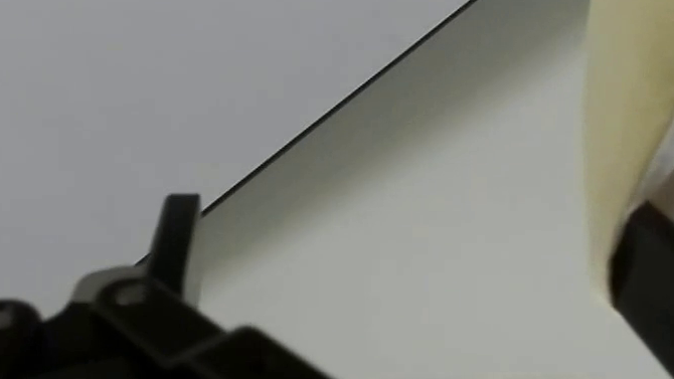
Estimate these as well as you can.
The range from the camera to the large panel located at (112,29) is 47.1 cm.
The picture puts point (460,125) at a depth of 56.0 cm.
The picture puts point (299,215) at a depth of 52.1 cm.
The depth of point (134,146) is 46.1 cm.
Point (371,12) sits 49.9 cm from the camera.
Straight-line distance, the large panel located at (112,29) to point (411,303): 27.6 cm.
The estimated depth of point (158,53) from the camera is 47.3 cm.
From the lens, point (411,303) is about 52.4 cm away.
